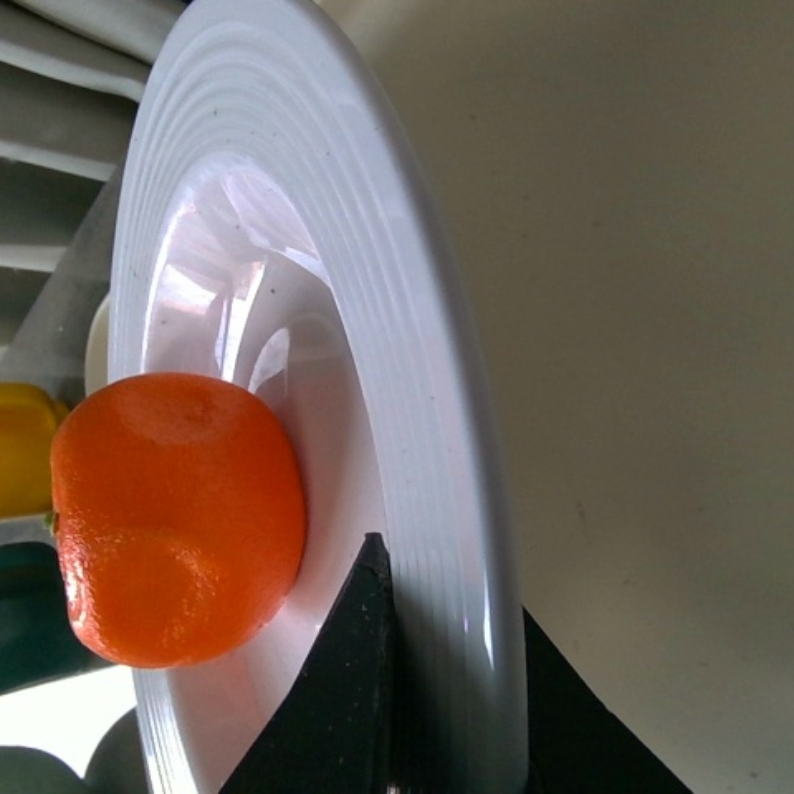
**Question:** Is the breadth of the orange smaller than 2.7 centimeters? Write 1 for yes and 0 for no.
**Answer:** 0

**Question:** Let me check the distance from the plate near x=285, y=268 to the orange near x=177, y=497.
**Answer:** approximately 5.9 centimeters

